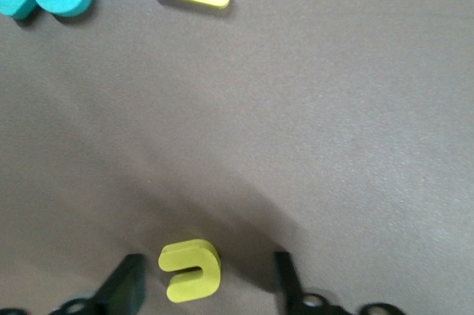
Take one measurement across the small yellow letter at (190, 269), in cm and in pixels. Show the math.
Actual span ≈ 2.5 cm
Endpoints: (185, 241), (197, 299)
Apparent span = √((197 - 185)² + (299 - 241)²) = 59 px
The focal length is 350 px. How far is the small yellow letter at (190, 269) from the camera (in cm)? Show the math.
Distance from the camera = focal length × actual span / apparent span = 350 × 2.5 / 59 = 14.8 cm
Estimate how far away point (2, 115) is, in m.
0.140
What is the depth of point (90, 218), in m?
0.147
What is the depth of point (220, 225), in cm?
14.9
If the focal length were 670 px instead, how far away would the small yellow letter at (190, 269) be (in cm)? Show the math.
Distance from the camera = focal length × actual span / apparent span = 670 × 2.5 / 59 = 28.4 cm
